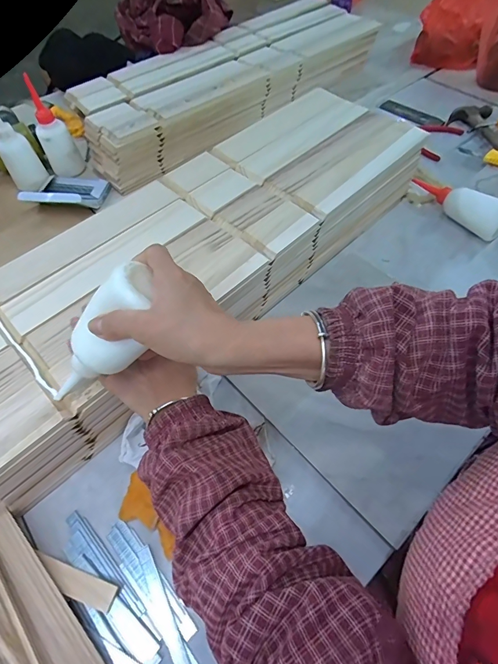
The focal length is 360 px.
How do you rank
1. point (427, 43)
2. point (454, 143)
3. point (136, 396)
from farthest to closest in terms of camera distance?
1. point (427, 43)
2. point (454, 143)
3. point (136, 396)

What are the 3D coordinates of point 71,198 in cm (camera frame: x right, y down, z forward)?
(-31.2, -23.5, 62.9)

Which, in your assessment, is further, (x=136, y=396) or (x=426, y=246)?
(x=426, y=246)

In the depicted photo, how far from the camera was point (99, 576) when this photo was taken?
363 millimetres

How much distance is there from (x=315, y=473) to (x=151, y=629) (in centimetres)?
22.1

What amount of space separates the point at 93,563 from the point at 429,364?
14.95 inches

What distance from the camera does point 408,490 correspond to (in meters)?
0.40

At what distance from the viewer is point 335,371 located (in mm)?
249

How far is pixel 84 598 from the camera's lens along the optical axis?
0.35 m

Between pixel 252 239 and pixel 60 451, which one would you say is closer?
pixel 60 451

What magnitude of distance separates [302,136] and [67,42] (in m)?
0.64

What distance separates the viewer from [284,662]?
0.663 ft

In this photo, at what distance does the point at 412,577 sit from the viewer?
0.24 meters

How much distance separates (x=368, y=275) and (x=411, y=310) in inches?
13.73

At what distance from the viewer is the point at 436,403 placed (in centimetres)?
25.2

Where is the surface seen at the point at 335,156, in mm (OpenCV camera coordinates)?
(133, -269, 548)

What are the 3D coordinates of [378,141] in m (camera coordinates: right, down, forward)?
(0.213, -0.314, 0.589)

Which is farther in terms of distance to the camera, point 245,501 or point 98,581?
point 98,581

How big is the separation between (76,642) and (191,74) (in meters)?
0.94

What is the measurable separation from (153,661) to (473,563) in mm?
305

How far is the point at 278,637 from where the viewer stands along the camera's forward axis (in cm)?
21.9

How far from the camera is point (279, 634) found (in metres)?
0.22

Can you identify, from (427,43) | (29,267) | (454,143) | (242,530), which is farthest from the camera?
(427,43)
